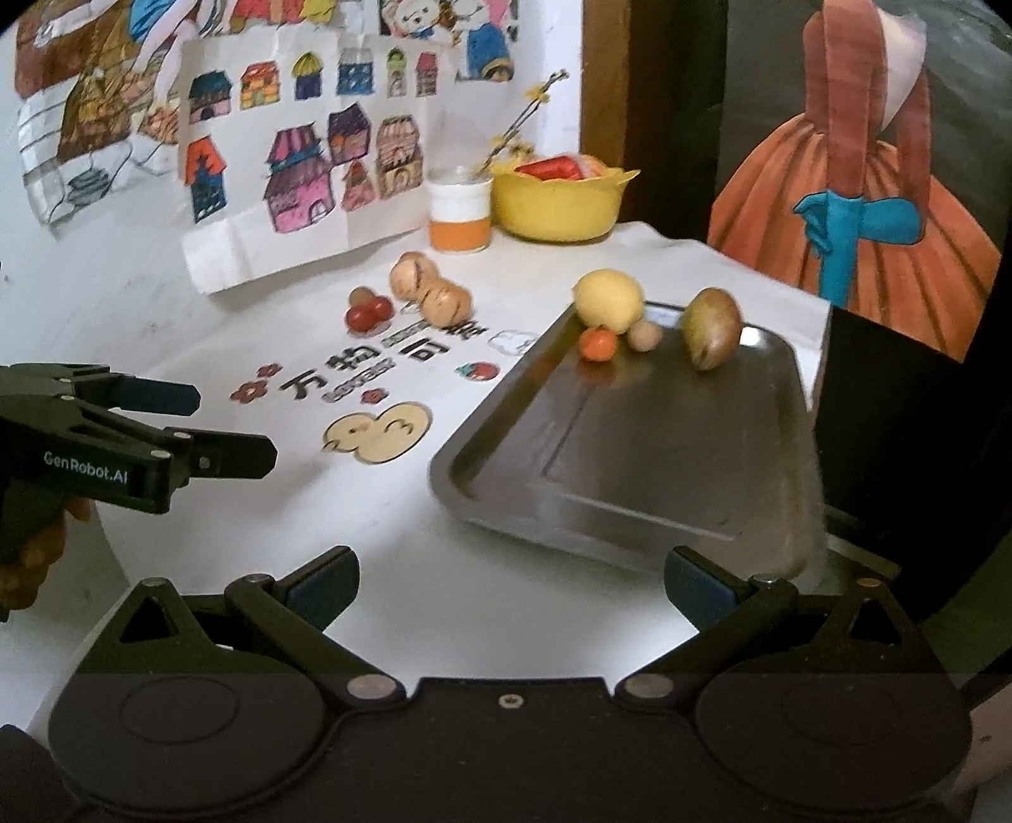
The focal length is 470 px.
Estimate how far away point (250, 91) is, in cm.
30.2
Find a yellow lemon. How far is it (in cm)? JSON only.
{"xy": [609, 299], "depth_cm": 36.4}
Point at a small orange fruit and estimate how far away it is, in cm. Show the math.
Position in the image: (598, 345)
Edge pixels: (578, 345), (618, 345)
Apparent span = 618 − 578 = 40 px
Actual span ≈ 3.1 cm
Distance from the camera = focal length × actual span / apparent span = 470 × 3.1 / 40 = 36.4 cm
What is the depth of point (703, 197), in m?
0.778
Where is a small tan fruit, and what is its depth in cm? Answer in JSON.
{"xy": [644, 334], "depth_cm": 35.7}
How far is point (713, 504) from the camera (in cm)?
23.5
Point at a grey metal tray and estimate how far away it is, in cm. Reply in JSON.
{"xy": [665, 469], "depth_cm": 26.1}
